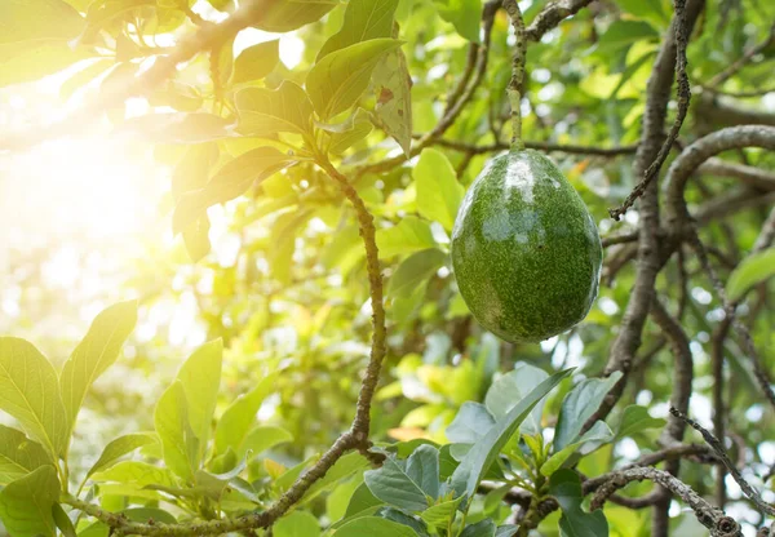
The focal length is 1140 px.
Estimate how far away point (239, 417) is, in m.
0.879
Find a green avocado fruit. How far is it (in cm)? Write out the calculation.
Location: (526, 249)
Edge pixels: (512, 150), (537, 341)
Span in pixels = √((537 − 512)² + (341 − 150)²) = 193 px
Real span ≈ 12.5 cm
Depth = focal length × real span ÷ span in pixels = 1140 × 12.5 ÷ 193 = 73.8 cm
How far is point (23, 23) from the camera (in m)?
0.750
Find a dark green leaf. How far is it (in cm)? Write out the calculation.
Location: (497, 439)
Edge pixels: (454, 489), (566, 369)
Span in pixels = √((566 − 454)² + (489 − 369)²) = 164 px
Real span ≈ 9.8 cm
Depth = focal length × real span ÷ span in pixels = 1140 × 9.8 ÷ 164 = 68.1 cm
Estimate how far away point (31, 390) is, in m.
0.740
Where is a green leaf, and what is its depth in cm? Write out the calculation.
Location: (96, 355)
Edge pixels: (67, 435), (128, 301)
Span in pixels = √((128 − 67)² + (435 − 301)²) = 147 px
Real span ≈ 9.8 cm
Depth = focal length × real span ÷ span in pixels = 1140 × 9.8 ÷ 147 = 76.0 cm
